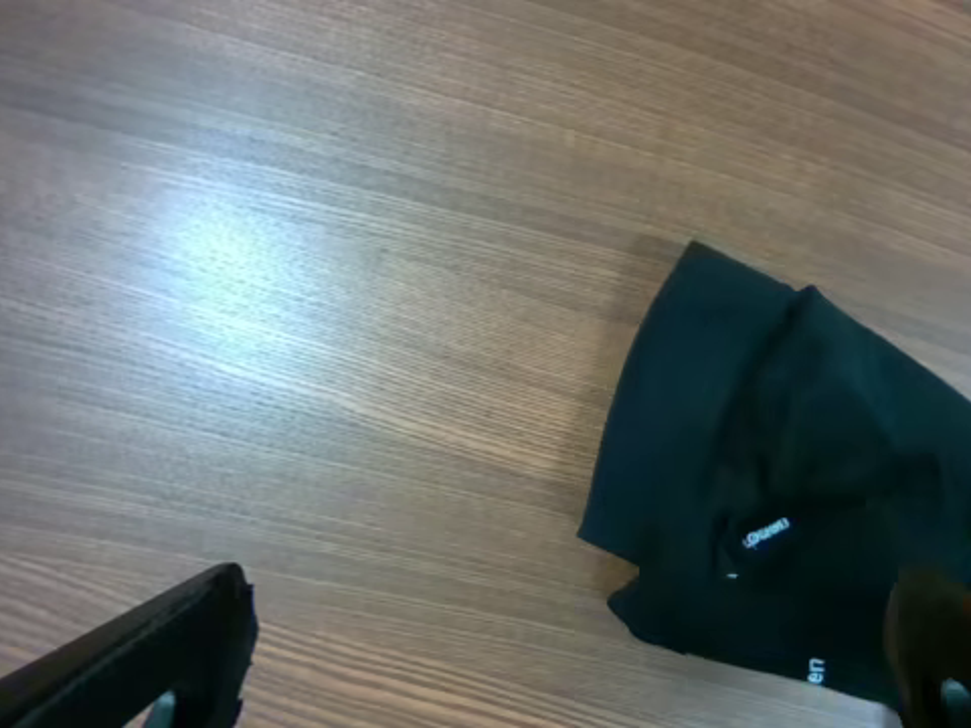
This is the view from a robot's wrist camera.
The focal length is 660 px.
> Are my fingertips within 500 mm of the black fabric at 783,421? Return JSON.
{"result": true}
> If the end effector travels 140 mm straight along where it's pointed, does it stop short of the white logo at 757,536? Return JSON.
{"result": true}
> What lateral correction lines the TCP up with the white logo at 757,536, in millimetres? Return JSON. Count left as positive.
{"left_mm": -104}
